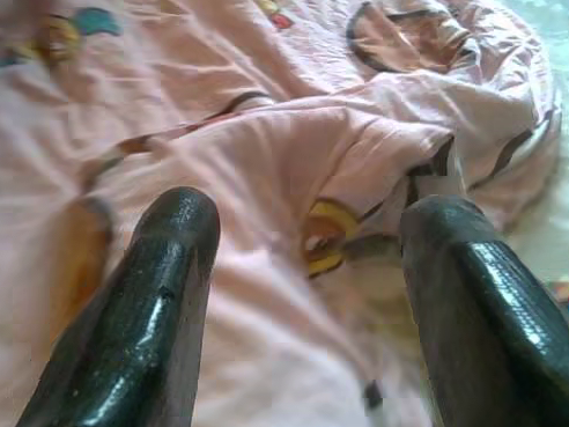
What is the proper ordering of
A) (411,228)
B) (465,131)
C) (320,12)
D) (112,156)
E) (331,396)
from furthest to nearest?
(320,12) → (465,131) → (112,156) → (331,396) → (411,228)

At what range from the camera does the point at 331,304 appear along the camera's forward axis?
1.016 feet

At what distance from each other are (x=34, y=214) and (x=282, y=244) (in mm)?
176

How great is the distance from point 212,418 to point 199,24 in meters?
0.45

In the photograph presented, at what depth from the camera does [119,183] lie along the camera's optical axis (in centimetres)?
27.7

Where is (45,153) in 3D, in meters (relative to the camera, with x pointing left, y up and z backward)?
(0.189, 0.047, -0.363)

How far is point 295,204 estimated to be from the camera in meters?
0.33

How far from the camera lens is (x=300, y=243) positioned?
0.32 meters

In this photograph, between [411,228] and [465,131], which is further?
[465,131]

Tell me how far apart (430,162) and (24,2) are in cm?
45.4

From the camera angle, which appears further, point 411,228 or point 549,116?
point 549,116

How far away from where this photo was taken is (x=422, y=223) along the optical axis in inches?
3.74

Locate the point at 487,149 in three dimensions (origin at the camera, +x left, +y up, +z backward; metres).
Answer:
(-0.179, 0.056, -0.411)

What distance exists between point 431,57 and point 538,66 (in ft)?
0.39

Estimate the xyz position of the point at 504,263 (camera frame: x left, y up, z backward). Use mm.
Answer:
(-33, -8, -71)

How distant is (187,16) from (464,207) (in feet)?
1.67

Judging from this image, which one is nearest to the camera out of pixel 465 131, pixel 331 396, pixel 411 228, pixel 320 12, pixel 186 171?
pixel 411 228

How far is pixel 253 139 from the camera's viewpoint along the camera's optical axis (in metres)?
0.31

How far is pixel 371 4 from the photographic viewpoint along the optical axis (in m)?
0.63

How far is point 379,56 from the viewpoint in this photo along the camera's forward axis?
546mm

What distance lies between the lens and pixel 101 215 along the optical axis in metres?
0.27

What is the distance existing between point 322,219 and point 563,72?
0.53m
